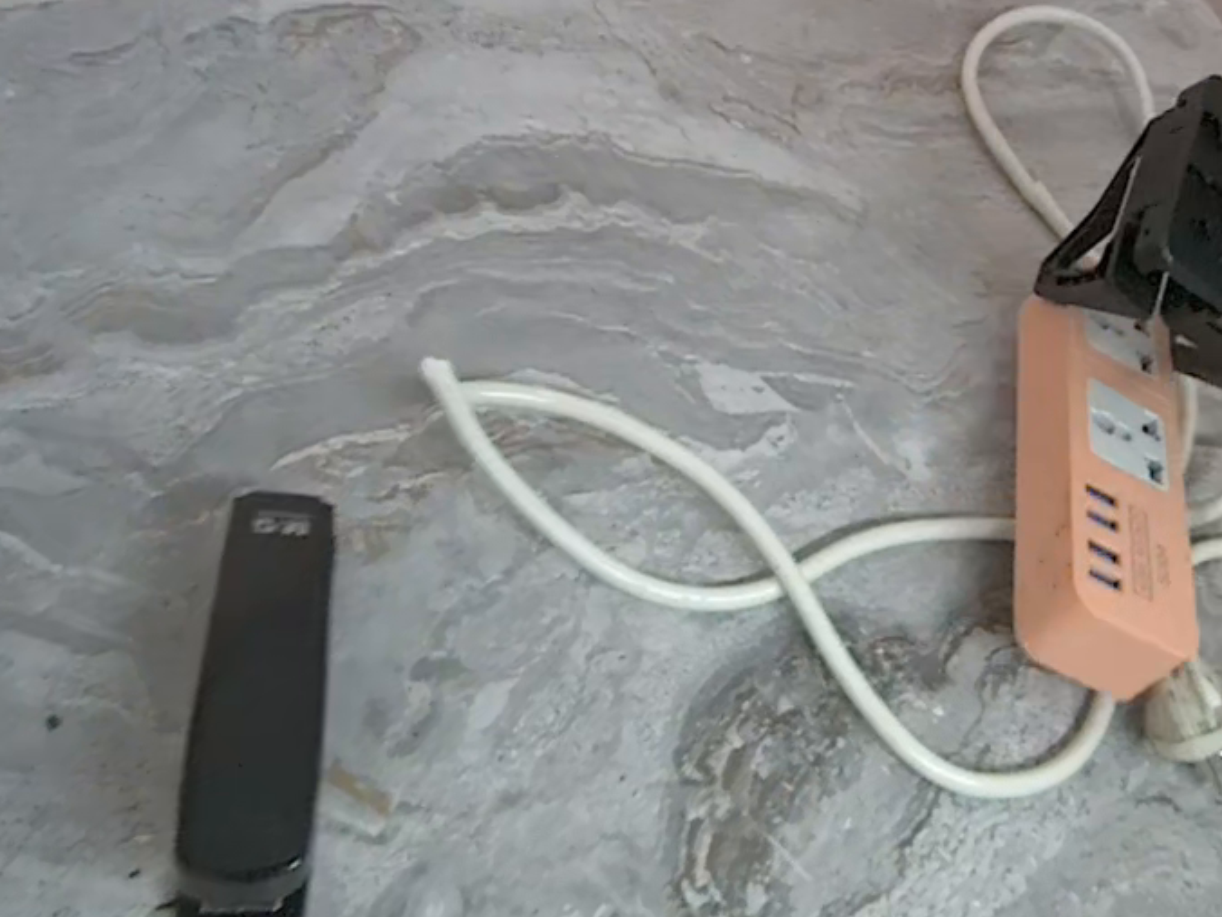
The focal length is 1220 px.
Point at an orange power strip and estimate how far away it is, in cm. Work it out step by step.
Location: (1107, 512)
Opposite edges: (1013, 500), (1184, 500)
Apparent size = 1184 - 1013 = 171 px
Actual size ≈ 5.8 cm
Depth = focal length * actual size / apparent size = 1220 * 5.8 / 171 = 41.4 cm
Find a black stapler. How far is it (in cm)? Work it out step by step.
Location: (257, 729)
Opposite edges: (191, 720), (324, 736)
Apparent size = sqrt((324 - 191)^2 + (736 - 720)^2) = 134 px
Actual size ≈ 2.9 cm
Depth = focal length * actual size / apparent size = 1220 * 2.9 / 134 = 26.4 cm
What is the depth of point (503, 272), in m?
0.416
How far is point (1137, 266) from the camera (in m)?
0.370
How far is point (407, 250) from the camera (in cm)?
40.7
